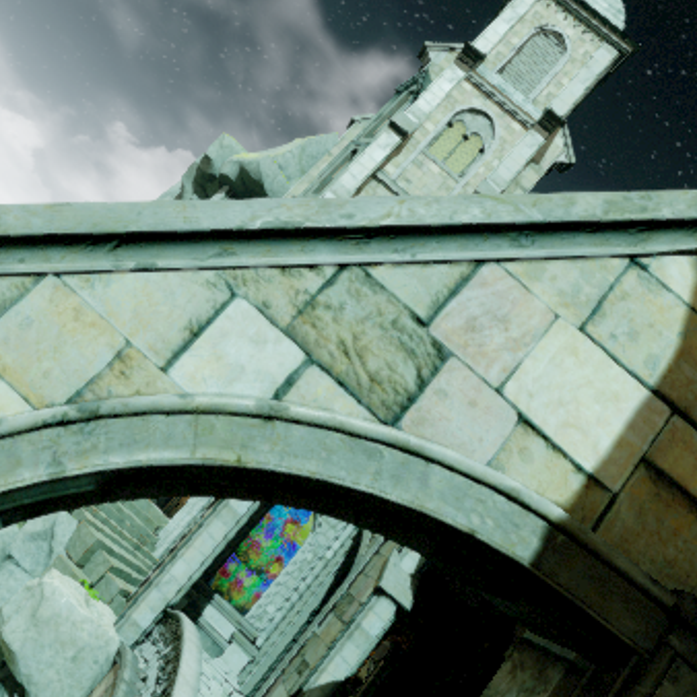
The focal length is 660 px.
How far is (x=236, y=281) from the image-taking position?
318cm

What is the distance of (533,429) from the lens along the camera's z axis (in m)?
3.41

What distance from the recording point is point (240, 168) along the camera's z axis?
97.5 ft

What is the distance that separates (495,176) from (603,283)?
24232 mm

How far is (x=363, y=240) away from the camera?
11.0 ft

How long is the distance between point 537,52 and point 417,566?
2255cm

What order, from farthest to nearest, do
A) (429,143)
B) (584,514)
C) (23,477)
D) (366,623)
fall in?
(429,143), (366,623), (584,514), (23,477)

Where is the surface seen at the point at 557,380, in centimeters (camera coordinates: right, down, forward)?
(101, 15, 350)

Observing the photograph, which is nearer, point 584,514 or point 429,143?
point 584,514

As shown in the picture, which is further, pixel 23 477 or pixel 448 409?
pixel 448 409

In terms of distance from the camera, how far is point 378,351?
10.8ft

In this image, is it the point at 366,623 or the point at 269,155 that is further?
the point at 269,155

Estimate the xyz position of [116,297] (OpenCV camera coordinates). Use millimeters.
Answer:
(-1116, -244, 3021)

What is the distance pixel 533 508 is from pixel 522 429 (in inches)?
14.6

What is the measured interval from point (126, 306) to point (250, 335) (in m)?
0.61

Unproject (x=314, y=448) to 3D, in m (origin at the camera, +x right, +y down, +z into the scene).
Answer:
(-0.17, 0.46, 3.11)

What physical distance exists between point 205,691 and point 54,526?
5835 mm

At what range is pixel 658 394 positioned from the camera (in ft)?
11.9

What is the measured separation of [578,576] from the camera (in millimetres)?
3309

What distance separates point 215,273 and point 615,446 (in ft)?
6.99

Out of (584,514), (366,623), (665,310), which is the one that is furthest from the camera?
(366,623)

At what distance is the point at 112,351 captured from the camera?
297 centimetres

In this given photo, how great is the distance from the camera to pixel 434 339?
3.38m
